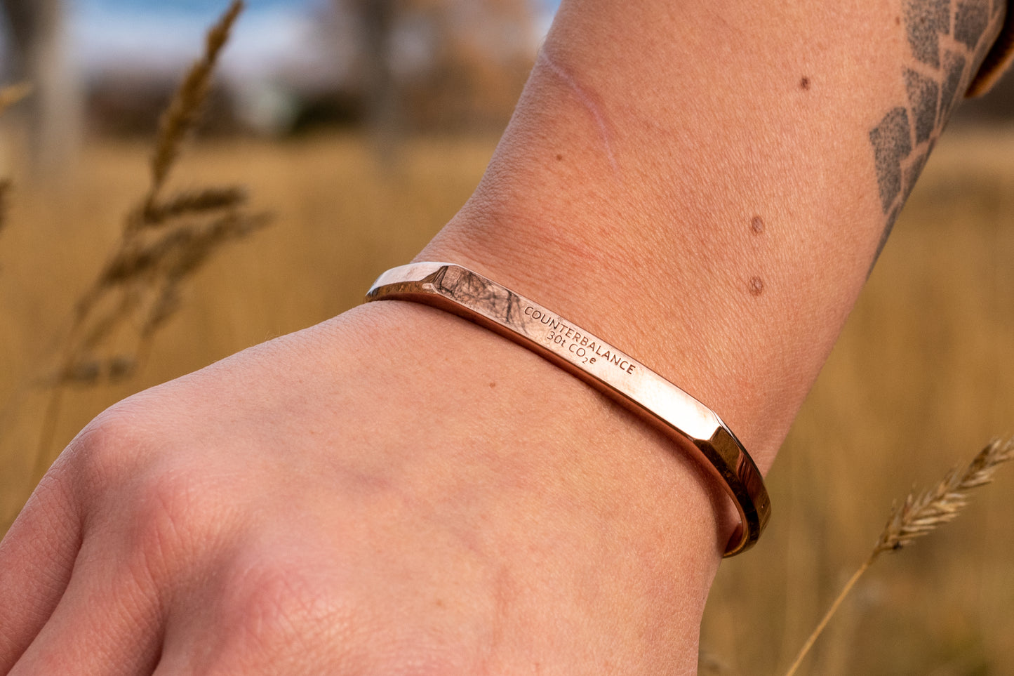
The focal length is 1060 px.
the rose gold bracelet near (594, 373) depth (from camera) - 137 millimeters.
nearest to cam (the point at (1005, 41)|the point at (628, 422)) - The point at (628, 422).
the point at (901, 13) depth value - 153 millimeters.
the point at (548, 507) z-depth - 129 millimeters.
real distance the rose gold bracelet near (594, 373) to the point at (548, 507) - 19 millimeters.
